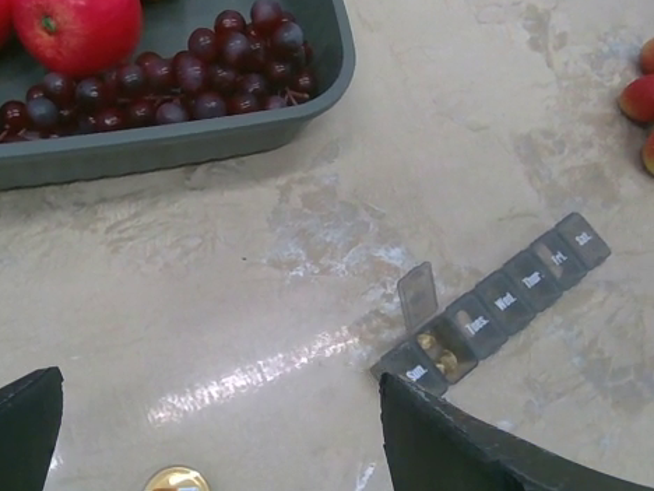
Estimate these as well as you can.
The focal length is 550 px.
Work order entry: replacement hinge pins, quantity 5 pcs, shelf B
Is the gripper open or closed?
The gripper is open.
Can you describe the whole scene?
A weekly pill organizer with one lid raised lies on a mottled beige surface, with small yellowish pieces in the uncovered compartment. At the top left is a grey tray of dark grapes and round red fruit, and more reddish fruit shows at the right edge. Two dark gripper fingers reach in from the lower part of the view, with a round gold-coloured object partly visible at the bottom.
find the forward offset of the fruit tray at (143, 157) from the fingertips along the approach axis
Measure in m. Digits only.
0.213
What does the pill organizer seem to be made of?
Translucent grey plastic
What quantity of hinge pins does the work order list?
5 pcs
